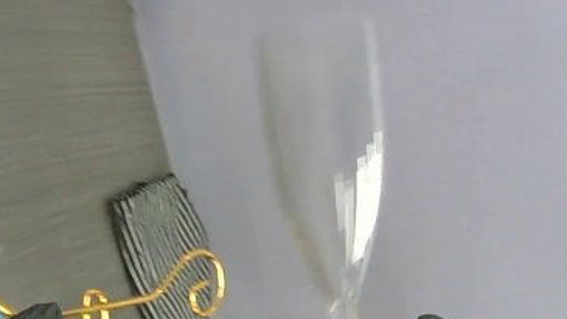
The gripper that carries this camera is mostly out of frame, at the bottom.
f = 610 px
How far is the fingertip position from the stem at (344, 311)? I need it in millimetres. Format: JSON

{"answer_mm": 146}

